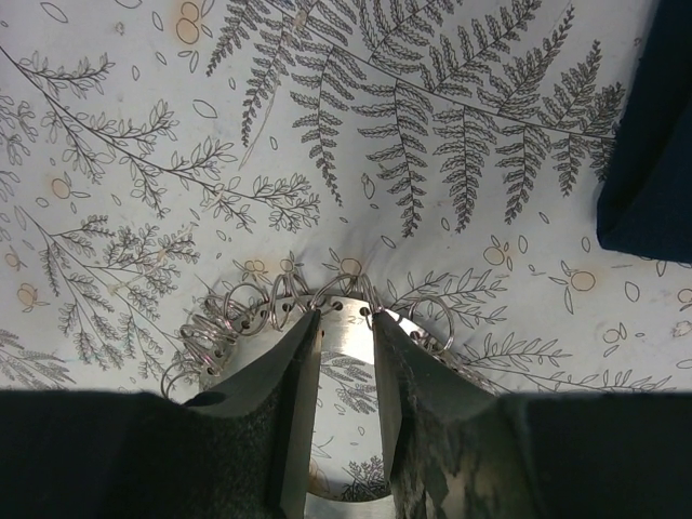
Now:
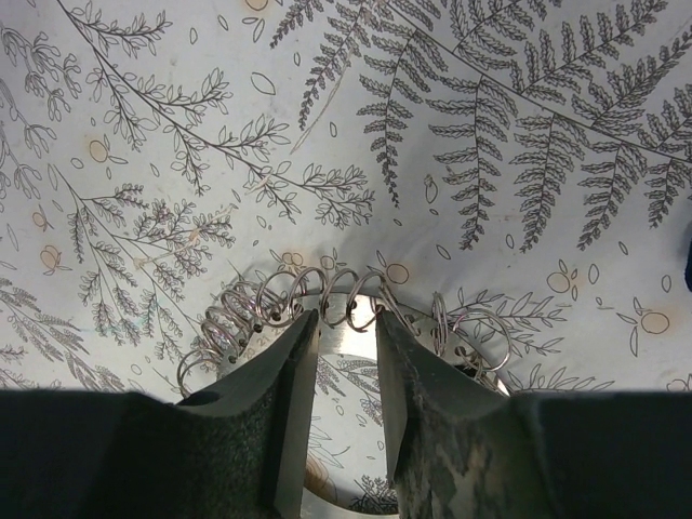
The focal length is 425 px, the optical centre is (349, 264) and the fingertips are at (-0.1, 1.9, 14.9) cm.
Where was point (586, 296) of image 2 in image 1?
[520, 265]
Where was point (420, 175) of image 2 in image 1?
[356, 175]
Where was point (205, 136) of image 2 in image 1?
[159, 163]
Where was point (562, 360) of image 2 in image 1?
[509, 326]
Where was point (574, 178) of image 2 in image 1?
[491, 161]
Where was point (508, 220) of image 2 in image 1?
[441, 205]
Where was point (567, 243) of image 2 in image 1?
[495, 220]
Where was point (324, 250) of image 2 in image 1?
[282, 254]
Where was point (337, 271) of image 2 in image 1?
[297, 272]
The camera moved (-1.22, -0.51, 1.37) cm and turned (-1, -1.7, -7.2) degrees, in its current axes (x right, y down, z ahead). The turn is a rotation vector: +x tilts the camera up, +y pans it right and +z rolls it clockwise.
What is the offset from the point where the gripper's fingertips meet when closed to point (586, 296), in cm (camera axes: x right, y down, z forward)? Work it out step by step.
Match in image 1: (520, 265)
Lens distortion: small
Corrected for the turn = (520, 265) rotated by (1, 1.7, 7.2) degrees = (534, 280)
Disparity in x = 534 - 586 = -52 px
Pixels from centre = 534 - 349 = 185 px
Depth = (focal length · move right - pixels from centre · move ahead) / disparity = (425 · (-1.22) - 185 · 1.37) / (-52) = (-518.5 - 253.45) / (-52) = -771.95 / (-52) = 14.8 cm
Right of the camera = (x - centre x) · depth / focal length = (586 - 349) · 14.8 / 425 = 8.3 cm
Down from the camera = (y - centre y) · depth / focal length = (296 - 264) · 14.8 / 425 = 1.1 cm
Offset = (right, down, depth) - fingertips = (8.3, 1.1, 14.8) - (-0.1, 1.9, 14.9) = (8.4, -0.8, -0.1) cm
Between the fingers? no
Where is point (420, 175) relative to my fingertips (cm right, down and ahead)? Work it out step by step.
Match in image 1: (356, 175)
Lens distortion: small
Corrected for the turn = (356, 175) rotated by (1, 1.7, 7.2) degrees = (380, 170)
Disparity in x = 380 - 420 = -40 px
Pixels from centre = 380 - 349 = 31 px
Depth = (focal length · move right - pixels from centre · move ahead) / disparity = (425 · (-1.22) - 31 · 1.37) / (-40) = (-518.5 - 42.47) / (-40) = -560.97 / (-40) = 14.0 cm
Right of the camera = (x - centre x) · depth / focal length = (420 - 349) · 14.0 / 425 = 2.3 cm
Down from the camera = (y - centre y) · depth / focal length = (175 - 264) · 14.0 / 425 = -2.9 cm
Offset = (right, down, depth) - fingertips = (2.3, -2.9, 14.0) - (-0.1, 1.9, 14.9) = (2.4, -4.8, -0.9) cm
Between the fingers? no
